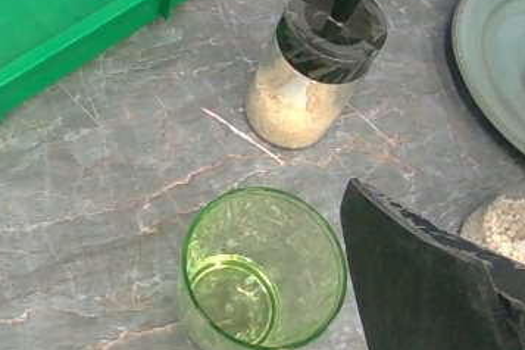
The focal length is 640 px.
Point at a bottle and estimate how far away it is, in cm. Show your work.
Location: (327, 41)
Edges: (275, 28), (358, 79)
Size in the image = √((358 − 275)² + (79 − 28)²) = 97 px
Physical size ≈ 5.8 cm
Depth = focal length × physical size / size in the image = 640 × 5.8 / 97 = 38.3 cm
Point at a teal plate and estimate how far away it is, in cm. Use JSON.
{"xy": [500, 38], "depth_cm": 51.7}
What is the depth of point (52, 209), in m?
0.41
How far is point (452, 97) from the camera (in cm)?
49.4
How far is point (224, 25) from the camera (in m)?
0.50
